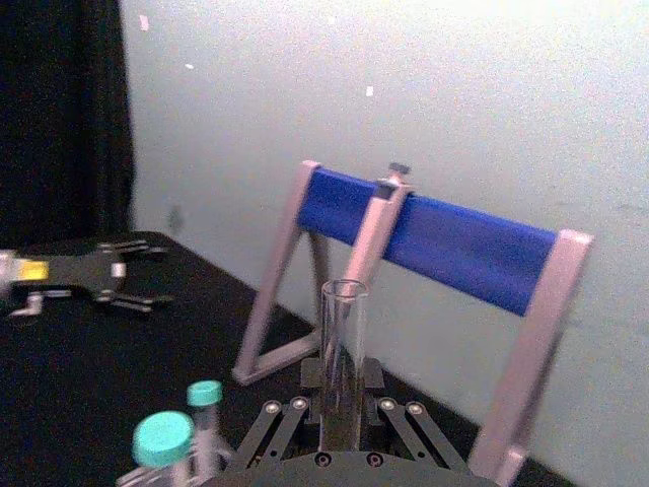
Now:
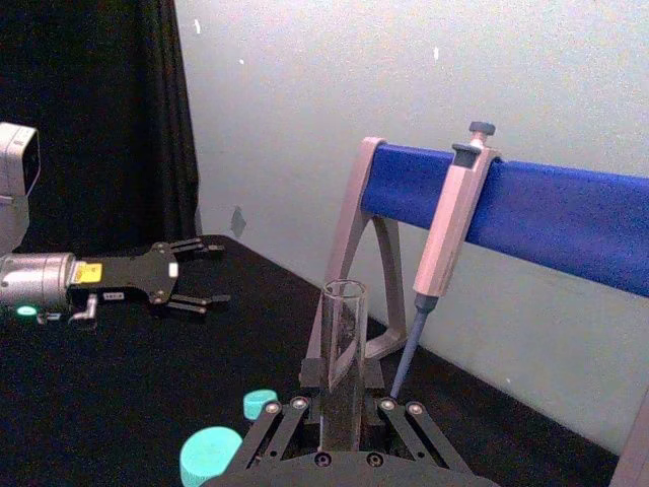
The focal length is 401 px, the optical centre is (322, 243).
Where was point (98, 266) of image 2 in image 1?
[42, 264]
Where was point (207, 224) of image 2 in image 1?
[141, 219]
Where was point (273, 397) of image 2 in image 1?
[217, 386]
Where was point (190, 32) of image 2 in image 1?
[135, 27]
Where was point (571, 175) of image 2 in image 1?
[461, 212]
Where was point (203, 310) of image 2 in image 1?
[148, 309]
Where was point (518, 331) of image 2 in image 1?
[425, 329]
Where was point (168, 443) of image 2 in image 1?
[114, 433]
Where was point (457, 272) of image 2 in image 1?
[378, 278]
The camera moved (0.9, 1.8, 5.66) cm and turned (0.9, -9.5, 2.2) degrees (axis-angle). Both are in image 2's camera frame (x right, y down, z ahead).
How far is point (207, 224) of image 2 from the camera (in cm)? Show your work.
Match in image 1: (141, 219)
Lens distortion: small
Corrected for the turn = (141, 219) rotated by (-0.9, 9.5, -2.2) degrees = (216, 232)
Disparity in x = 216 - 207 = 9 px, too small to triangulate
Estimated depth ≈ 101.6 cm
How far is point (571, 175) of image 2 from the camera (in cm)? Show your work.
Match in image 1: (461, 212)
Lens distortion: small
Corrected for the turn = (461, 212) rotated by (-0.9, 9.5, -2.2) degrees = (539, 209)
Disparity in y = 209 - 175 = 34 px
Pixels from centre = 209 - 243 = -34 px
Depth = (focal length * move down - pixels from centre * move ahead) / disparity = (401 * 1.8 - (-34) * 5.66) / 34 = (721.8 - (-192.44)) / 34 = 914.24 / 34 = 26.9 cm
